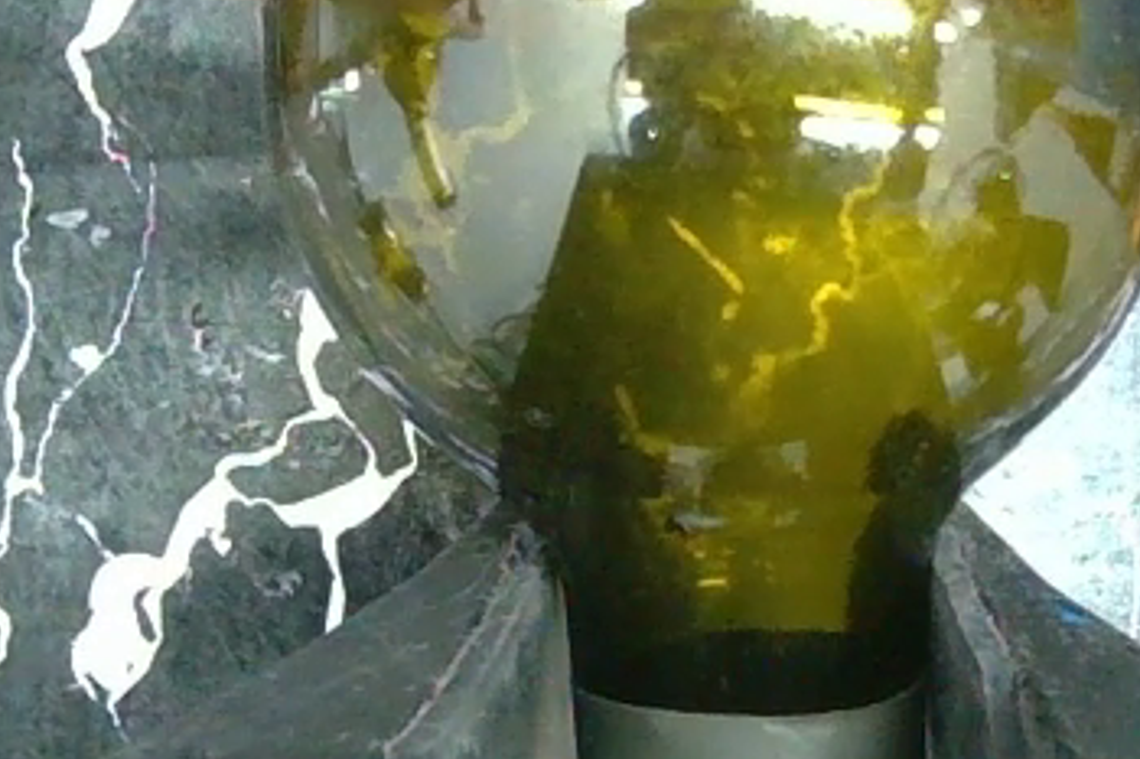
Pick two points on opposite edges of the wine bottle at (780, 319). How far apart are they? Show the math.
True size ≈ 6.0 cm
Endpoints: (346, 319), (1118, 319)
Size in pixels = 1118 - 346 = 772 px
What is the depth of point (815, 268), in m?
0.095
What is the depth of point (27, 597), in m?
0.196
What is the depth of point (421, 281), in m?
0.101
